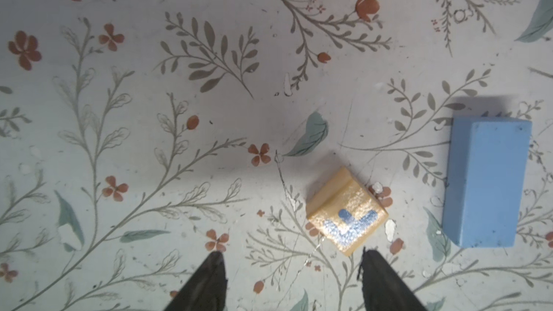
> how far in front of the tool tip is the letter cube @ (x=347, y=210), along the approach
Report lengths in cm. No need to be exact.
about 3 cm
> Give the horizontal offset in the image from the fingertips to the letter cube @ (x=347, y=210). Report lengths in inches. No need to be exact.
right by 1 in
